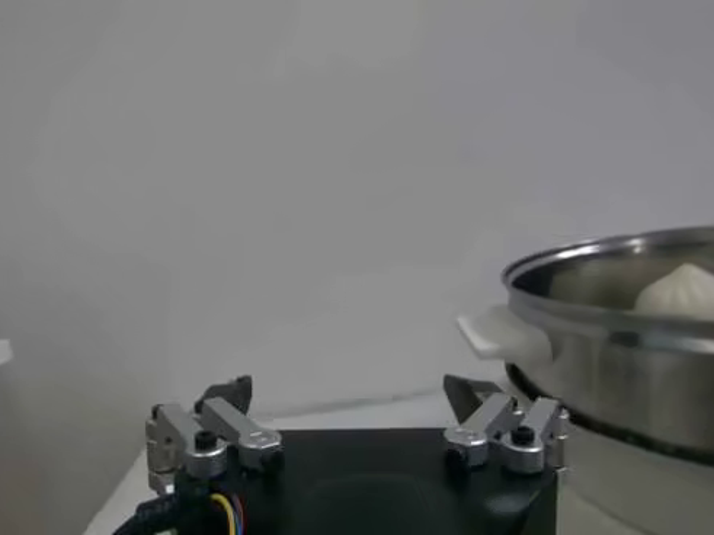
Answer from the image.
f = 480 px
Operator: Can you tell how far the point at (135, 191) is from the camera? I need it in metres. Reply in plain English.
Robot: From where the picture was taken, the point at (135, 191) is about 0.618 metres away.
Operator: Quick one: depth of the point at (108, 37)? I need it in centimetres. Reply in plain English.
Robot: The depth of the point at (108, 37) is 58.3 centimetres.
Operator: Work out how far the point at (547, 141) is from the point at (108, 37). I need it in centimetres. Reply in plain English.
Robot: Going straight from the point at (547, 141) to the point at (108, 37) covers 57.8 centimetres.
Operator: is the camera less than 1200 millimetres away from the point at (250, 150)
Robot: Yes
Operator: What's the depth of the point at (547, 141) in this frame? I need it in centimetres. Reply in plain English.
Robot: The distance between the lens and the point at (547, 141) is 64.7 centimetres.
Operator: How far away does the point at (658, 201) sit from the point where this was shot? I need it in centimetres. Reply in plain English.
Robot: In camera coordinates, the point at (658, 201) has a depth of 67.2 centimetres.
